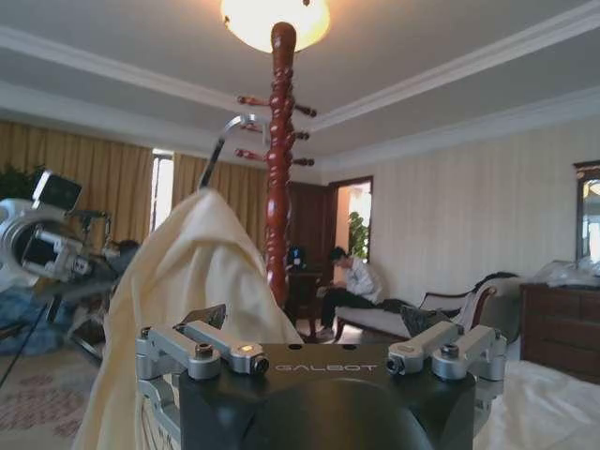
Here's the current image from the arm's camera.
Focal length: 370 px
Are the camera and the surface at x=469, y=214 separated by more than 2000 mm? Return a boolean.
true
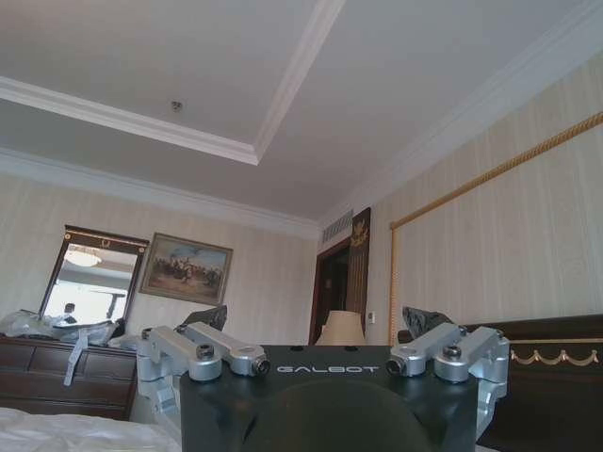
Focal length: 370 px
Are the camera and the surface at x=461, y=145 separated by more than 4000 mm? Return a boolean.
false
